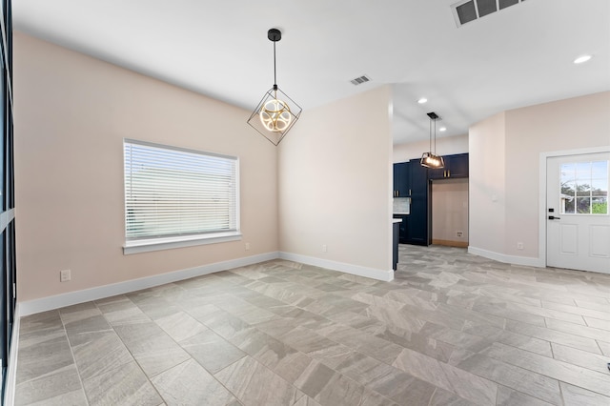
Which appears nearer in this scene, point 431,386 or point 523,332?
point 431,386

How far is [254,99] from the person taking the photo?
14.7ft

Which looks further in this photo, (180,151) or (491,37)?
(180,151)

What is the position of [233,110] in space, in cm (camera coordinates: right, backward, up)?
(-133, -474, 174)

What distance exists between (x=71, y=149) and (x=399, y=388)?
13.5ft

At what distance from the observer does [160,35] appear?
278 centimetres

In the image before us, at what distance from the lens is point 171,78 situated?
3.73 m

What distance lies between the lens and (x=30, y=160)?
2.76 m

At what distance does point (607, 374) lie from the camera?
1.80 metres

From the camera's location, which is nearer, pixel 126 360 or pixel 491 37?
pixel 126 360

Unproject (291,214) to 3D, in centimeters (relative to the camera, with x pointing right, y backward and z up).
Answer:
(-29, -534, -25)

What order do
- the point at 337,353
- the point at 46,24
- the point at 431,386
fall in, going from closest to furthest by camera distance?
the point at 431,386, the point at 337,353, the point at 46,24

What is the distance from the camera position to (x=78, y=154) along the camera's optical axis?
3078 mm

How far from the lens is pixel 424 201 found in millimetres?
7035

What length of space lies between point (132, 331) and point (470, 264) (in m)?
5.54

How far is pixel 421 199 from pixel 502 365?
5.66m

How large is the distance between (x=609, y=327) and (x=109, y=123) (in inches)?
237

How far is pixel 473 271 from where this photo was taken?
4504 mm

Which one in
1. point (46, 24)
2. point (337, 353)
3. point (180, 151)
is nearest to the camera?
point (337, 353)

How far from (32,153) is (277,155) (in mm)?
3701

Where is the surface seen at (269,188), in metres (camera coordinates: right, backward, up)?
(-0.76, -5.41, 0.32)

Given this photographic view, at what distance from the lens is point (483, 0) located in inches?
91.0

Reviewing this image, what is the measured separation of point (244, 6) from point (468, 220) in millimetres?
7083
